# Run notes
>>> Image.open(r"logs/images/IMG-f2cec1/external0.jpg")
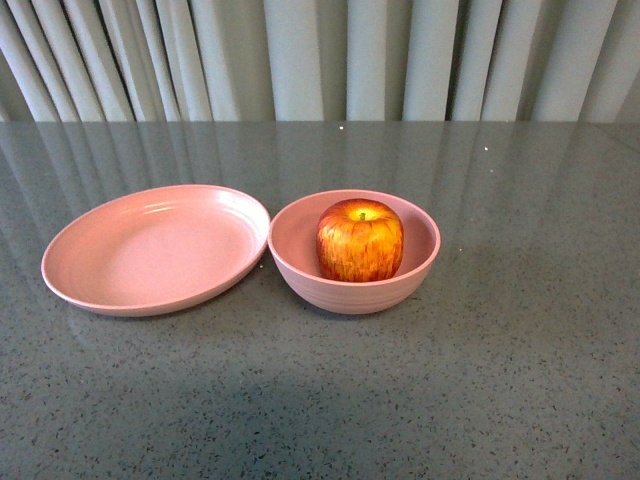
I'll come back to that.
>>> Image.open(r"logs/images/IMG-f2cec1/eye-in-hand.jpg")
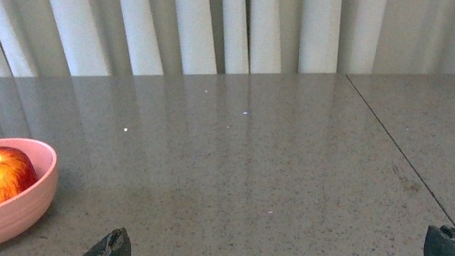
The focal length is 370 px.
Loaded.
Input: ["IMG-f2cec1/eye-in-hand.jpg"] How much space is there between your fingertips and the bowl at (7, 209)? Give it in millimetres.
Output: 262 mm, roughly.
